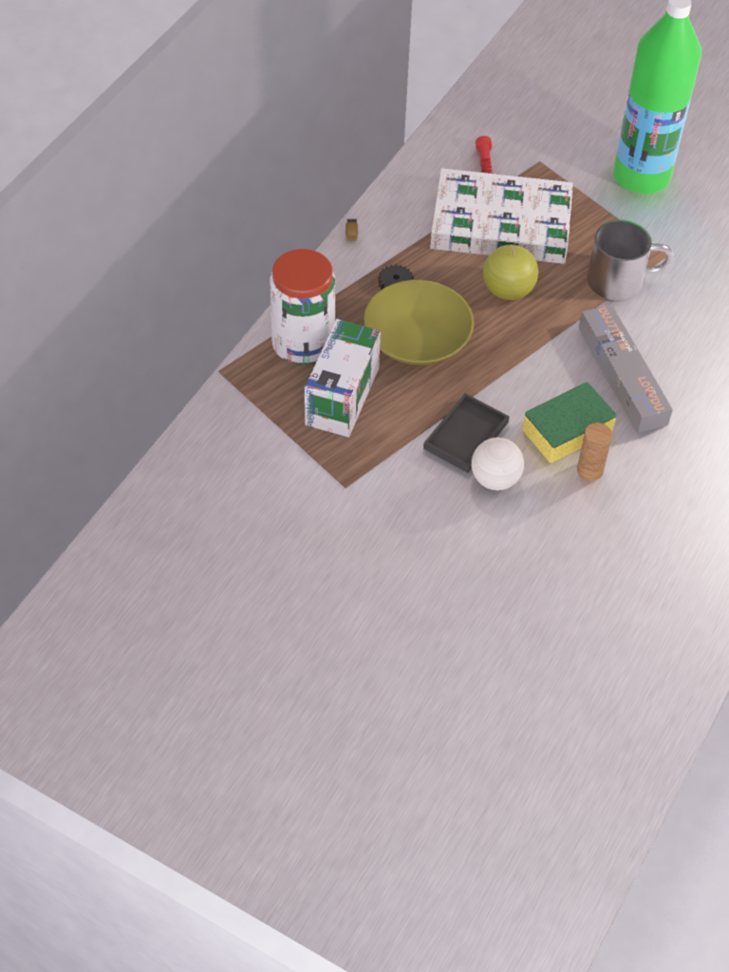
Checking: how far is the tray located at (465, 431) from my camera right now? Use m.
approx. 2.10 m
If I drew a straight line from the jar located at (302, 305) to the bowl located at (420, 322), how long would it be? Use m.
approx. 0.22 m
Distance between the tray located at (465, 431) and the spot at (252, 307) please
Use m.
approx. 1.03 m
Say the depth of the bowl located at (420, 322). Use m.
approx. 2.21 m
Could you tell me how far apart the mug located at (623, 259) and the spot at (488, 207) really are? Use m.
approx. 0.23 m
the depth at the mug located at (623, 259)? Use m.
approx. 2.18 m
